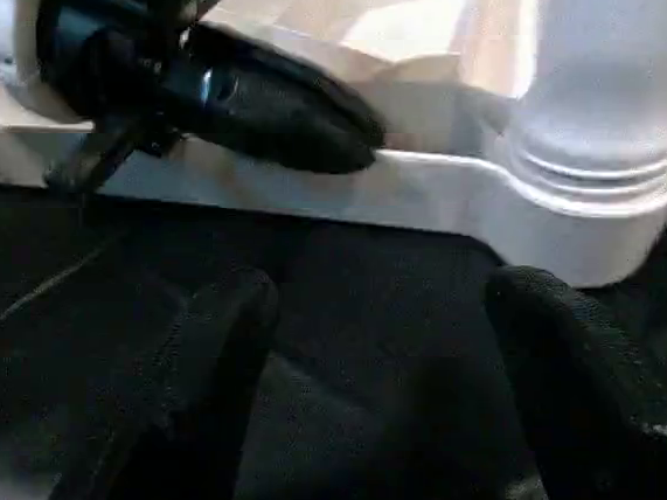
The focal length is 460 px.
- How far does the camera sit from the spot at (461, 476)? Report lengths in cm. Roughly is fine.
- I'd say 13cm.
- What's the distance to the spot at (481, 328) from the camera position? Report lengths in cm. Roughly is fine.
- Its depth is about 16cm.
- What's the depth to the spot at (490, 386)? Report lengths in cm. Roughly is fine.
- The depth is 15cm.
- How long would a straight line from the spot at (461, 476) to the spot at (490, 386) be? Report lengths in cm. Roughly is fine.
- They're about 3cm apart.
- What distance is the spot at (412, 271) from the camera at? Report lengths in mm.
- I'd say 186mm.
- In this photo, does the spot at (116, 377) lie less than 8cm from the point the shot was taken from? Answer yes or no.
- No
